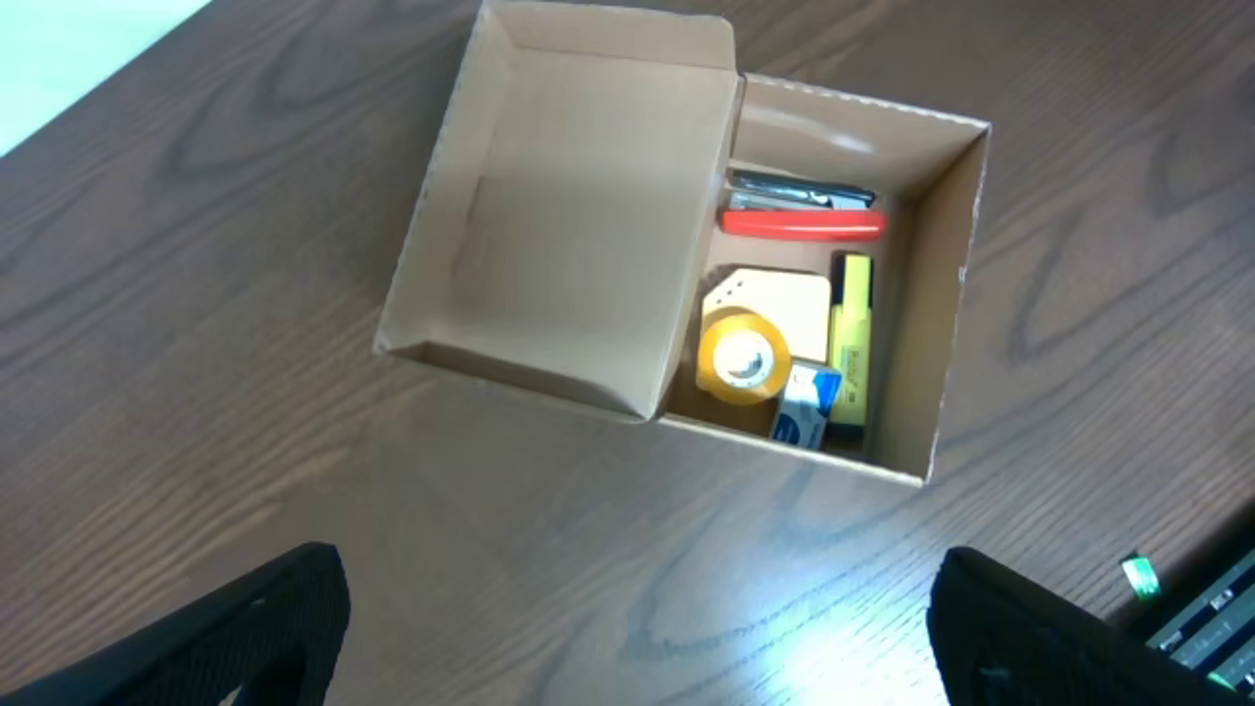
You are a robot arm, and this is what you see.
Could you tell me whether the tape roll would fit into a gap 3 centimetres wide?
no
